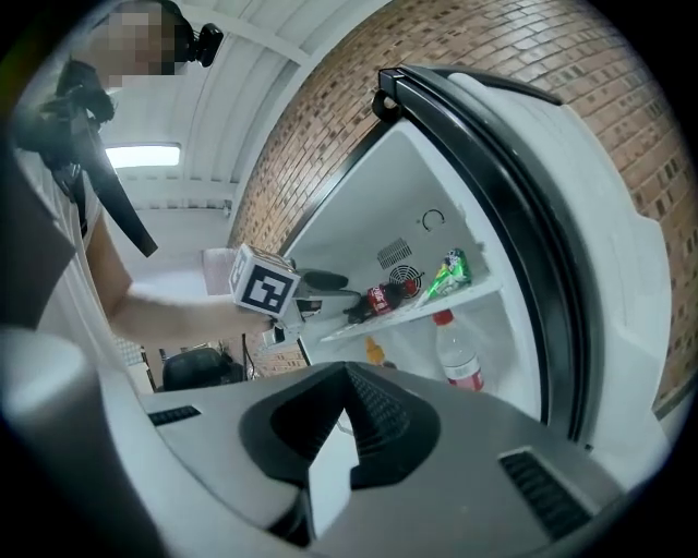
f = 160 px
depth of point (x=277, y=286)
183mm.
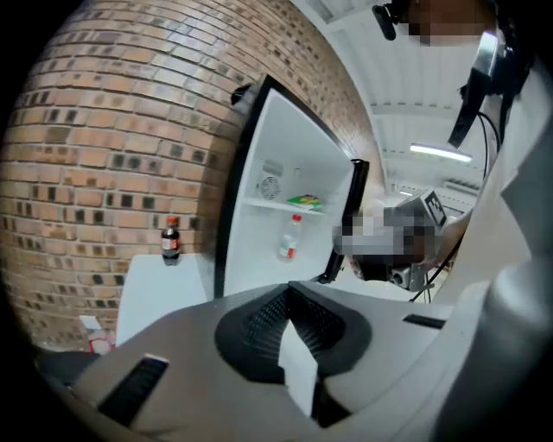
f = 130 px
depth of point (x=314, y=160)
432mm.
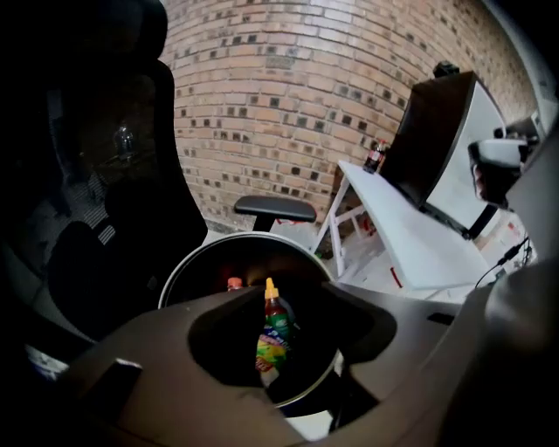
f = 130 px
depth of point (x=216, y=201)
828mm.
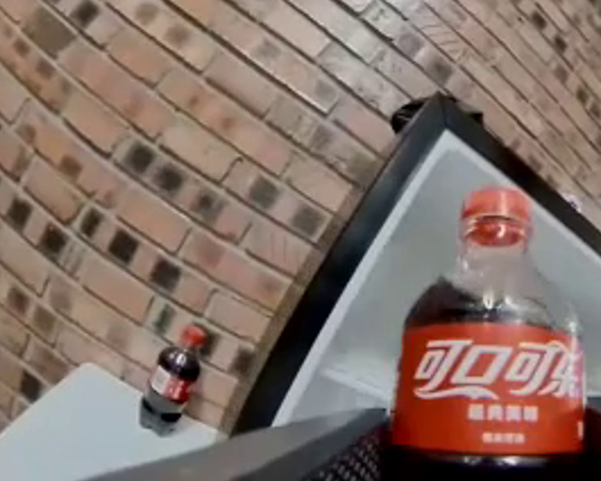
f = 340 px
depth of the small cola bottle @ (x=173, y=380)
461mm.
